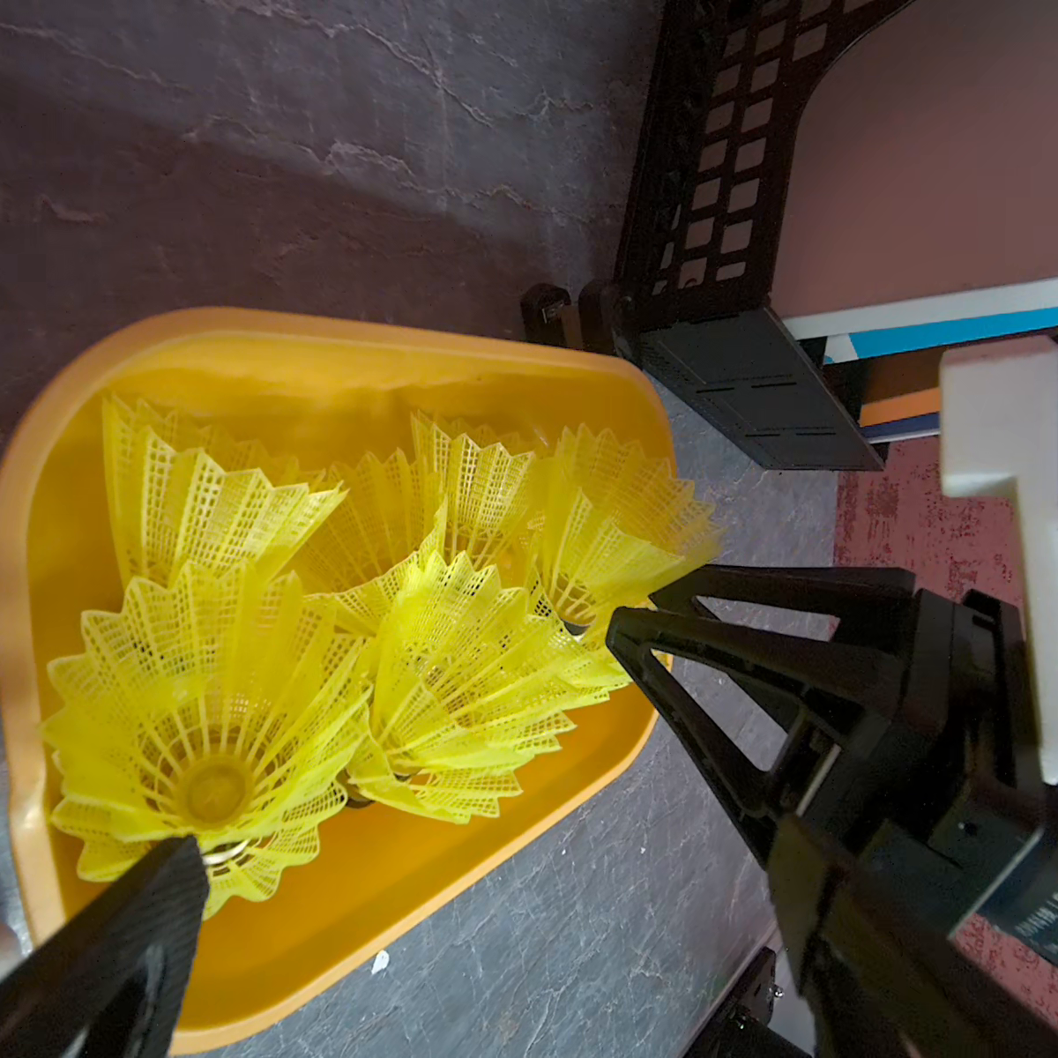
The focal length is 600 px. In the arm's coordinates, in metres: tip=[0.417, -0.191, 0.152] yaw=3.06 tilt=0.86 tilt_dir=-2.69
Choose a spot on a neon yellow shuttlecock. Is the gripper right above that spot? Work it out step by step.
Neon yellow shuttlecock: at (206, 729)
Where the gripper would land: (304, 743)
Offset right in the picture ≈ -0.016 m
Offset up in the picture ≈ 0.005 m
Picture right, in the arm's axes = (cos(yaw), sin(yaw)) = (cos(3.06), sin(3.06)) = (-0.997, 0.082)
Picture up, in the arm's axes = (-sin(yaw), cos(yaw)) = (-0.082, -0.997)
Move = offset right × picture right + offset up × picture up = -0.016 × (-0.997, 0.082) + 0.005 × (-0.082, -0.997) = (0.016, -0.006) m
New position = tip + move = (0.417, -0.191) + (0.016, -0.006) = (0.433, -0.197) m
Distance to move = √(0.016² + (-0.006)²) = 0.017 m
Lined up (within 0.02 m)? 0.017 < 0.02, so yes
